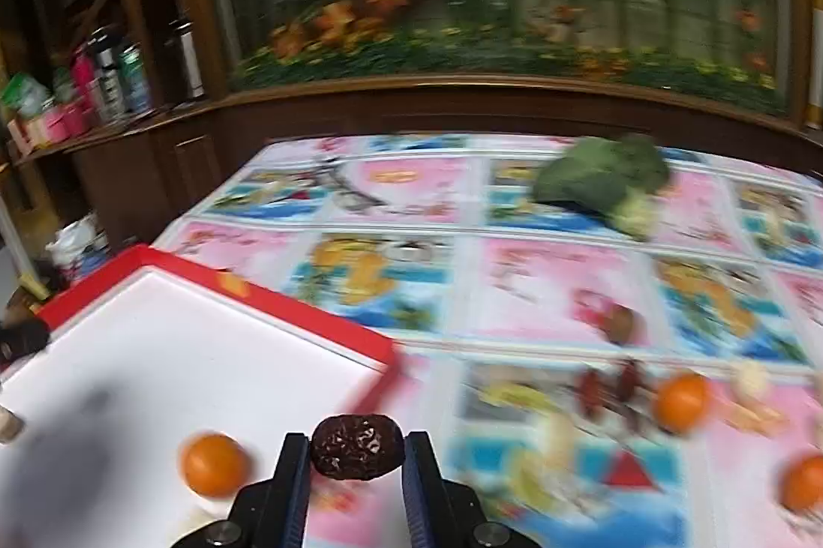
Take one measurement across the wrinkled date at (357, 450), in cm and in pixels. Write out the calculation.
Actual span ≈ 1.7 cm
Endpoints: (357, 415), (357, 479)
Span in the image = 479 - 415 = 64 px
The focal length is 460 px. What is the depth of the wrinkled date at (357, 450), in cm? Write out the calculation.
Distance = focal length · actual span / span in the image = 460 · 1.7 / 64 = 12.2 cm
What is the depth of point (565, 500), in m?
0.181
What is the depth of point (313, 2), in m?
1.029
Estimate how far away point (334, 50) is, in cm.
108.9
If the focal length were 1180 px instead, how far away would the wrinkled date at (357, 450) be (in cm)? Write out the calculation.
Distance = focal length · actual span / span in the image = 1180 · 1.7 / 64 = 31.3 cm
